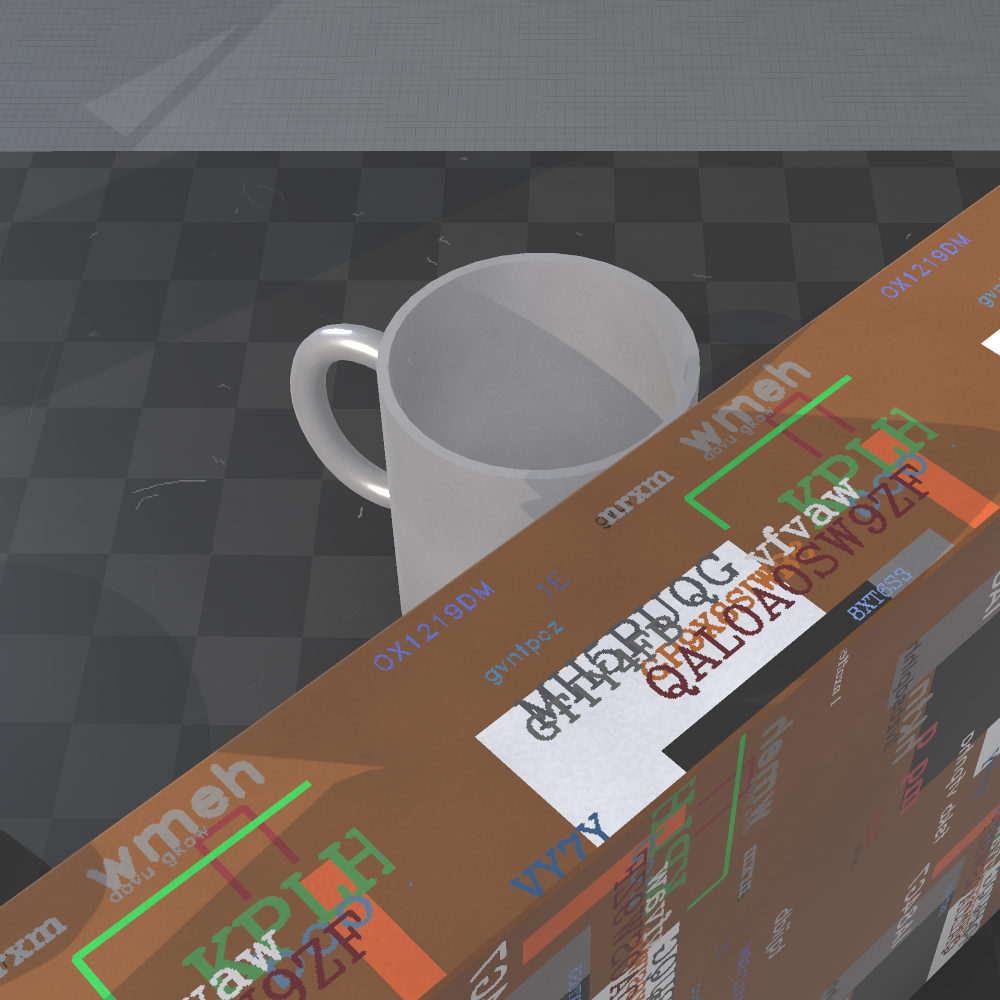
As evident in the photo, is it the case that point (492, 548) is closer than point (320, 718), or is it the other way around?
point (320, 718)

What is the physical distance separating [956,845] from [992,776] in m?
0.02

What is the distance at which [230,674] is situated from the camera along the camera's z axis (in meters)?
0.53

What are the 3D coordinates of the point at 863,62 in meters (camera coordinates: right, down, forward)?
(0.425, -0.511, 2.166)

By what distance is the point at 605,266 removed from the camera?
1.612ft

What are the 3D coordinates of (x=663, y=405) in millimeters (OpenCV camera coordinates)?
(44, -26, 504)

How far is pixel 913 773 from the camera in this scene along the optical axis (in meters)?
0.34

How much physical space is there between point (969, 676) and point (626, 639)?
86 mm

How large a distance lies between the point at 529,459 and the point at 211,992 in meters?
0.32

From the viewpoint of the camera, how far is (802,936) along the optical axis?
35.4cm

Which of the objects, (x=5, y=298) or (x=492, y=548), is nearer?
(x=492, y=548)

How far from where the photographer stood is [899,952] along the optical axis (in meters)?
0.42

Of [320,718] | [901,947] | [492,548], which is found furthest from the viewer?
[492,548]

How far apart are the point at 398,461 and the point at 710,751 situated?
0.697 feet

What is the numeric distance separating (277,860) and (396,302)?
1.268ft

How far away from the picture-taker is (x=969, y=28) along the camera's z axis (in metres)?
2.21

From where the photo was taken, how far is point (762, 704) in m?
0.27

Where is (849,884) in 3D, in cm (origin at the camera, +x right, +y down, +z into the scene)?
(6.7, 7.4, 35.7)

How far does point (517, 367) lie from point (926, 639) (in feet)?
0.77

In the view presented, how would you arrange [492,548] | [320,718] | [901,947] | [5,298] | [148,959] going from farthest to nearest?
[5,298], [492,548], [901,947], [320,718], [148,959]

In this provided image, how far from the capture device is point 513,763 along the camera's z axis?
267 mm

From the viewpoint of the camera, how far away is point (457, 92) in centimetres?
214.7

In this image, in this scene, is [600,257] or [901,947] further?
[600,257]
